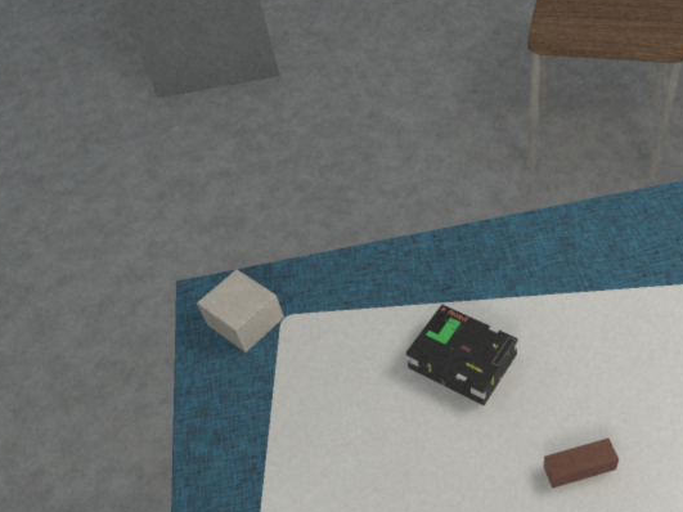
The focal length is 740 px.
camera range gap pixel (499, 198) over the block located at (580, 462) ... 5.2 feet
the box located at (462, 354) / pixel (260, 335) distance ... 0.8 feet
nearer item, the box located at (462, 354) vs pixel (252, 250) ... The box located at (462, 354)
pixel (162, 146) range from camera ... 8.9 feet
